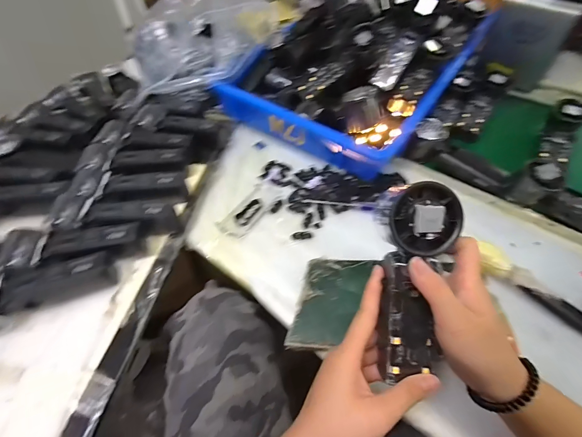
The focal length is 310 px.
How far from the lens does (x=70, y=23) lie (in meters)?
1.141

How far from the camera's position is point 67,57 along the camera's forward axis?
1.184 meters

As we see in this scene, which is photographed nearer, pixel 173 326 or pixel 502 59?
pixel 173 326

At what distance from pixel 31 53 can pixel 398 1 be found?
1281mm

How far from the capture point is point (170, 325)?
1.354ft

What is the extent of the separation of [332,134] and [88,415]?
1.510 ft

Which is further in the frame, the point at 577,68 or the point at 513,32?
the point at 577,68

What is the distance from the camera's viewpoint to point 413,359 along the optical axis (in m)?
0.255

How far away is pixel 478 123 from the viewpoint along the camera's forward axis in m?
0.568

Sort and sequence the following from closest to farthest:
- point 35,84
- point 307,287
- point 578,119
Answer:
point 307,287
point 578,119
point 35,84

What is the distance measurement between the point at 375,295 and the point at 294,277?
157 mm

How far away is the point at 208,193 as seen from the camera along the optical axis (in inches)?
19.45

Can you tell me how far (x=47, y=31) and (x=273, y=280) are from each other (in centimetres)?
135.7

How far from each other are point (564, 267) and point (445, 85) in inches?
13.41

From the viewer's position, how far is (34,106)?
0.616m

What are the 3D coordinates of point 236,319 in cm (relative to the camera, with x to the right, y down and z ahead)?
(-7.0, 12.8, 38.9)

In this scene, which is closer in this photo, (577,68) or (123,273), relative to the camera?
(123,273)

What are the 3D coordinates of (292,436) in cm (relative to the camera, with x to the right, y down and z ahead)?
(0.1, 17.1, 24.0)

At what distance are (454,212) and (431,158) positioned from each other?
328 millimetres

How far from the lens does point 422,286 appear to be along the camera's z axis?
0.772 ft

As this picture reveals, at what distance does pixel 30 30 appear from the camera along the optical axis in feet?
3.572

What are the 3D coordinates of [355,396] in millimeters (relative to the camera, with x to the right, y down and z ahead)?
(49, 136, 233)

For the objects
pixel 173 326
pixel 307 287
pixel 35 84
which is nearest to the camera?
pixel 307 287
